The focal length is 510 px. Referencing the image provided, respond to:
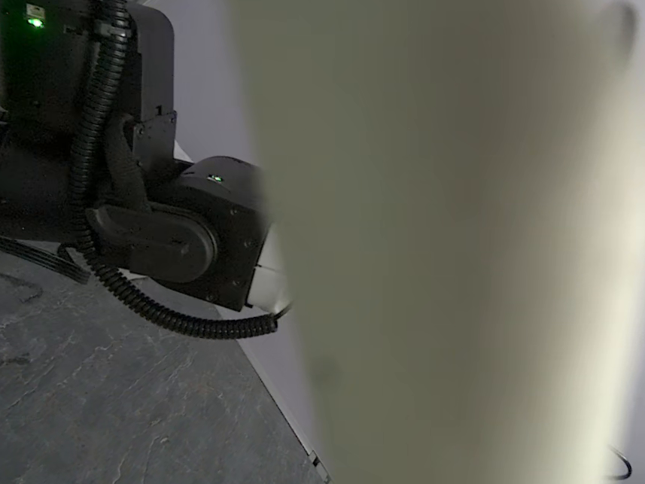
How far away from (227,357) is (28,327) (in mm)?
230

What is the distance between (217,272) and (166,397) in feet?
1.140

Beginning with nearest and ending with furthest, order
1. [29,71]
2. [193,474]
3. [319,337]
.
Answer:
[319,337] < [29,71] < [193,474]

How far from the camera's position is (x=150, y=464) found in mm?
521

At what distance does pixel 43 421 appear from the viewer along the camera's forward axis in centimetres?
47.2

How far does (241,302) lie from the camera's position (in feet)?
0.926

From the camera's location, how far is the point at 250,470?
614 millimetres

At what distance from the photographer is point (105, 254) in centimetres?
27.8

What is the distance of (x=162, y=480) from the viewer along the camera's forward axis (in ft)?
1.712

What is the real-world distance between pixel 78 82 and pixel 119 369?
351mm

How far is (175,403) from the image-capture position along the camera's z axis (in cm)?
58.4

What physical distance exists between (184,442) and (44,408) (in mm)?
134

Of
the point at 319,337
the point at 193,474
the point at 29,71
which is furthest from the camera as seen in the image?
the point at 193,474

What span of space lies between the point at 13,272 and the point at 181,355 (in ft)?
0.575

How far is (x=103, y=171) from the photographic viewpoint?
0.902ft

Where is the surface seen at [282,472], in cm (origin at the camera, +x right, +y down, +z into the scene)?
(-3.9, 26.1, 65.3)

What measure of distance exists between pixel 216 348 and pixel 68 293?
0.593 feet

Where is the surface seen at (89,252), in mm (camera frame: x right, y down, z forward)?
(-104, 5, 283)

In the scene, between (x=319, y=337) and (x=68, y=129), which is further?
(x=68, y=129)

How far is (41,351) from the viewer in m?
0.505

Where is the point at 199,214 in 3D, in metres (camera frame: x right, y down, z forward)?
(-0.055, -0.012, 0.272)
